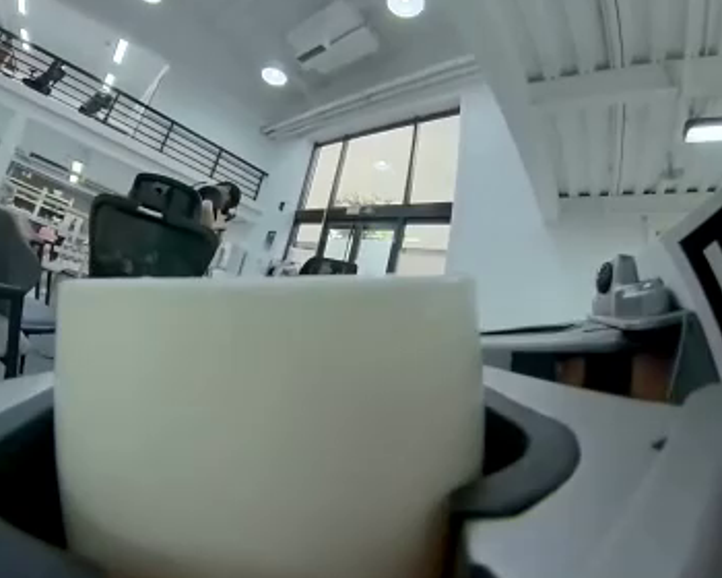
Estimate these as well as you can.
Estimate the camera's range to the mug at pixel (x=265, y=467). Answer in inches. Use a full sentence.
The mug at pixel (x=265, y=467) has a depth from the camera of 2.8 in.
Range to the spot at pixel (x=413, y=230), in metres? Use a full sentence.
The range from the camera to the spot at pixel (x=413, y=230) is 4.867 m.
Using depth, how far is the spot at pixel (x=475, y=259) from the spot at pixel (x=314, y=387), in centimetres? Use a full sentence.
The distance separating the spot at pixel (x=475, y=259) and the spot at pixel (x=314, y=387) is roughly 404.3 cm.
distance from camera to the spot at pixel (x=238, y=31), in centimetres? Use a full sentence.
Measured from the camera, the spot at pixel (x=238, y=31) is 428.0 cm away.
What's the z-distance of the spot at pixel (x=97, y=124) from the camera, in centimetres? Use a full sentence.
The distance between the lens and the spot at pixel (x=97, y=124) is 350.1 cm.
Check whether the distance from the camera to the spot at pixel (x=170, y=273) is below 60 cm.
No
